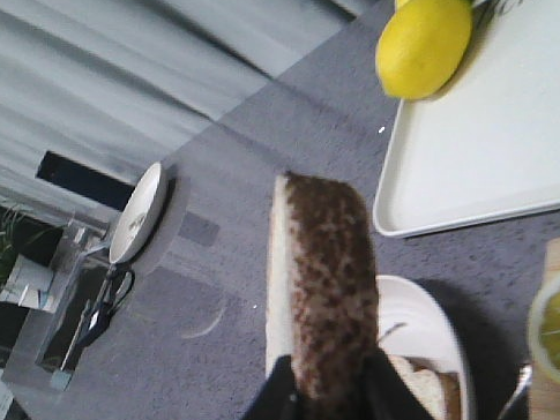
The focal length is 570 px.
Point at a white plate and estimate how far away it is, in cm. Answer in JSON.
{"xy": [137, 218], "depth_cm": 106.5}
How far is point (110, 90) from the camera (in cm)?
100.3
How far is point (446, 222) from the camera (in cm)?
36.1
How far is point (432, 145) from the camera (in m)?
0.43
